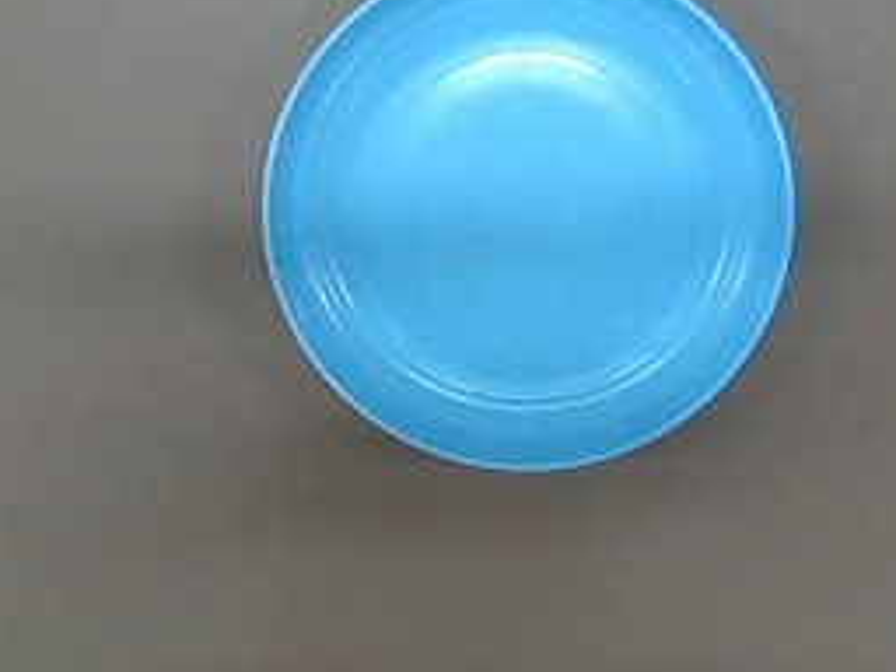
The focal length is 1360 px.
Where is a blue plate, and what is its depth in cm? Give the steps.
Position in the image: (530, 208)
Edges: (260, 210), (796, 210)
Apparent size = 796 - 260 = 536 px
True size ≈ 19.8 cm
Depth = focal length × true size / apparent size = 1360 × 19.8 / 536 = 50.2 cm
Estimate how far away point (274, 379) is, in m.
0.542
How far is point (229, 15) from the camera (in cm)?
51.3
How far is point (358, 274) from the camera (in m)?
0.523
